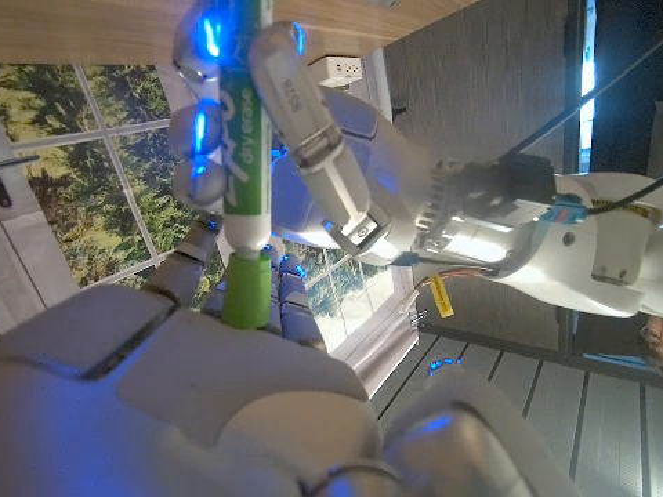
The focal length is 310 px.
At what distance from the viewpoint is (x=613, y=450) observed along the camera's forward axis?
1570 millimetres

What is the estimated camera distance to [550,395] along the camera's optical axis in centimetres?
181.6

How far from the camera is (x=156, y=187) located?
20.31 inches

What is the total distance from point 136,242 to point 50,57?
263 millimetres

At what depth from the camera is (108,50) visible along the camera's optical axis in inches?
12.30

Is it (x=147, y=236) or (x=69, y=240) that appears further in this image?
(x=147, y=236)

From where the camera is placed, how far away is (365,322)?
102.7cm

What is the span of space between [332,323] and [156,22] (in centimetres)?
74.2

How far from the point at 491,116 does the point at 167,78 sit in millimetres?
1377

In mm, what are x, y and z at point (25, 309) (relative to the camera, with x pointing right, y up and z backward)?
(-421, -78, -374)

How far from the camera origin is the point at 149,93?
0.456 meters

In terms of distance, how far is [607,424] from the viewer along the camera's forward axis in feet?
5.407

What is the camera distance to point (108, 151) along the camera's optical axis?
18.03 inches

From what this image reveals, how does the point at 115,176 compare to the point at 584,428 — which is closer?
the point at 115,176

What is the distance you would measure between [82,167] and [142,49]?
0.215 metres

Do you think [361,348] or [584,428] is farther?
[584,428]

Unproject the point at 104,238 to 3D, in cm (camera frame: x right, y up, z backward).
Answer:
(-36.2, 1.5, -45.1)

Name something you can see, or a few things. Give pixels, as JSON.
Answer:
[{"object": "green cap", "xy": [246, 287]}, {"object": "marker", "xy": [239, 131]}]
